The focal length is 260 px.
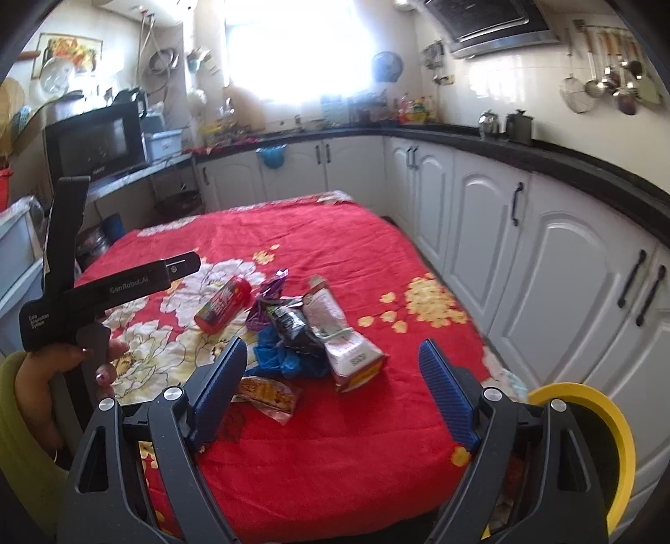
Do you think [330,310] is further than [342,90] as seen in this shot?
No

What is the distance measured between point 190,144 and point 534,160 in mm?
1956

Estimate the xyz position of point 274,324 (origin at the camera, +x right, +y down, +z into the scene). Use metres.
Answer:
(-0.057, 0.048, 0.241)

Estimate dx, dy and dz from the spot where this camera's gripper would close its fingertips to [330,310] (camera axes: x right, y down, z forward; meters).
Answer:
(-0.004, -0.001, 0.127)

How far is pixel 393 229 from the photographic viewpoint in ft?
1.515

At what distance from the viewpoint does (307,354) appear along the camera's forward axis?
0.225 m

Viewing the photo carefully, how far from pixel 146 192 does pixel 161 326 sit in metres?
1.573

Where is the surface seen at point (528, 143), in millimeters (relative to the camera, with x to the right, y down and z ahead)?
(923, -620, 830)

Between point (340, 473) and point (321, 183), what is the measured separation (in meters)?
1.657

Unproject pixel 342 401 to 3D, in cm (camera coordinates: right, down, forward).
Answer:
(0.8, 11.4, 21.0)

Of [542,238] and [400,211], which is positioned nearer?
[542,238]

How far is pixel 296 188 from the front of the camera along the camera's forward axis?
1618mm

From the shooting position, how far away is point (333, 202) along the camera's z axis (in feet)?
2.165

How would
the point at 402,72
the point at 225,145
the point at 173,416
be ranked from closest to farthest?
1. the point at 173,416
2. the point at 225,145
3. the point at 402,72

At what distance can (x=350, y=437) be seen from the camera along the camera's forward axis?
180 millimetres

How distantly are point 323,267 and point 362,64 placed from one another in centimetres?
216.5

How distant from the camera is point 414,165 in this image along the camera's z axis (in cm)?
119.9

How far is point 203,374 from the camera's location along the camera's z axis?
87 millimetres

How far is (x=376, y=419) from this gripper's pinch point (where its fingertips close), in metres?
0.113

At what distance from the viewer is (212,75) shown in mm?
1478

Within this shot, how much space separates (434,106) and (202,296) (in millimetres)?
2086

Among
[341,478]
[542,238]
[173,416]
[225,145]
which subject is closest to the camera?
[173,416]

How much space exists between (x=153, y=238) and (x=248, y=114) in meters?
1.684

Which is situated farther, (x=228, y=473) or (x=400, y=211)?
(x=400, y=211)

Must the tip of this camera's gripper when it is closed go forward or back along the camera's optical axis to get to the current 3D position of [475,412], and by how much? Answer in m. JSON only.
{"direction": "back", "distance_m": 0.063}

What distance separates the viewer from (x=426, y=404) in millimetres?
196

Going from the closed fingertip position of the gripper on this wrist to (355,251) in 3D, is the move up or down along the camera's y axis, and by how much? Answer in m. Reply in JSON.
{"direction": "up", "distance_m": 0.076}
